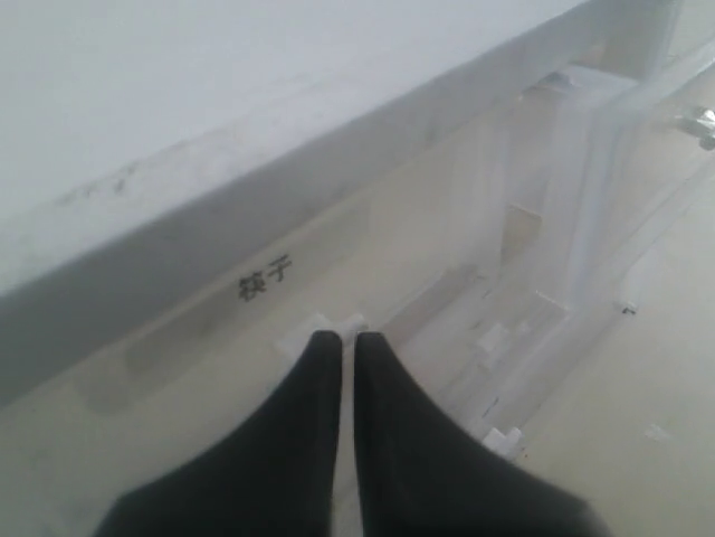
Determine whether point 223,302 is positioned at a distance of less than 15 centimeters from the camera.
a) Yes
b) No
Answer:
a) Yes
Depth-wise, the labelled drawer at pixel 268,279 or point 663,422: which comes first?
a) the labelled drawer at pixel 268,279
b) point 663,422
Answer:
a) the labelled drawer at pixel 268,279
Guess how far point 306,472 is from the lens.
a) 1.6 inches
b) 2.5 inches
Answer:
b) 2.5 inches
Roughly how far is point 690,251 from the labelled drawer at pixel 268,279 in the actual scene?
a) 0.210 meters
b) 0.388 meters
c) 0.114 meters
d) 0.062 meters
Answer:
b) 0.388 meters
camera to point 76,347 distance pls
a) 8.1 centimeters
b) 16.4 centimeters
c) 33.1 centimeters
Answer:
a) 8.1 centimeters
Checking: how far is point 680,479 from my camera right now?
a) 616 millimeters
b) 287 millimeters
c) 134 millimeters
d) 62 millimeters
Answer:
b) 287 millimeters
